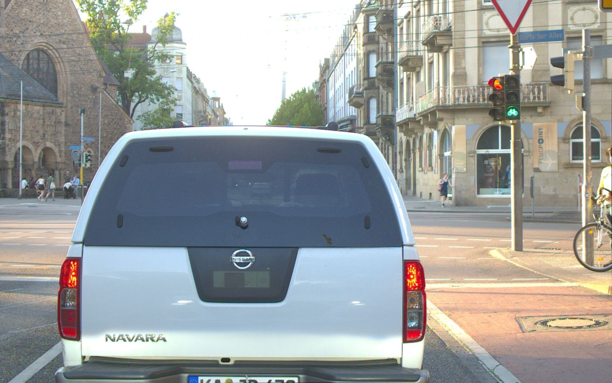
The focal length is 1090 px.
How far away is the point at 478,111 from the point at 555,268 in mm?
35396

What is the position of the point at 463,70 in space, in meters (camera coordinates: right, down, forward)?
(7.56, -5.50, 51.60)

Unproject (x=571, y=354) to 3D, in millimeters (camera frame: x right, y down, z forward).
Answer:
(2225, 1373, 9073)

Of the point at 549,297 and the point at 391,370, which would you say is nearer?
the point at 391,370

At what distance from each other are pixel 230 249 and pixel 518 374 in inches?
157

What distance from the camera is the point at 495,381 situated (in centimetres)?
818

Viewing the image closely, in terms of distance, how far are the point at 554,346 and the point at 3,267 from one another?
10.3 m

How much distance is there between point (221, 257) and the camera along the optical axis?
5054mm

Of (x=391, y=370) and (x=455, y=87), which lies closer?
(x=391, y=370)

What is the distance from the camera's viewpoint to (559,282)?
14108mm

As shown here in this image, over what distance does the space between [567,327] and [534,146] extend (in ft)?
133

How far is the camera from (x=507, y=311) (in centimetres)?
1159

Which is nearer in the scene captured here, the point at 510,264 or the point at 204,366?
the point at 204,366

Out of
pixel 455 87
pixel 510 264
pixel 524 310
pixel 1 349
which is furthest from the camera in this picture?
pixel 455 87

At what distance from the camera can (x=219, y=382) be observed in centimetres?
504

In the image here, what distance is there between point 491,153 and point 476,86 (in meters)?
6.83

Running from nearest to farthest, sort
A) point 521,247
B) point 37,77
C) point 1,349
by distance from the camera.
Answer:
point 1,349, point 521,247, point 37,77

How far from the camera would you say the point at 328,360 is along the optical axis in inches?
200

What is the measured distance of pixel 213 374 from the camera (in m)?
5.05

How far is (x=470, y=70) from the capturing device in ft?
168

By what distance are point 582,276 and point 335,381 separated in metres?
10.5

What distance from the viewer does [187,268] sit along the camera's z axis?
5.03 metres

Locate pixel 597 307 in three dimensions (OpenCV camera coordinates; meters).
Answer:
(3.15, 1.27, 11.74)
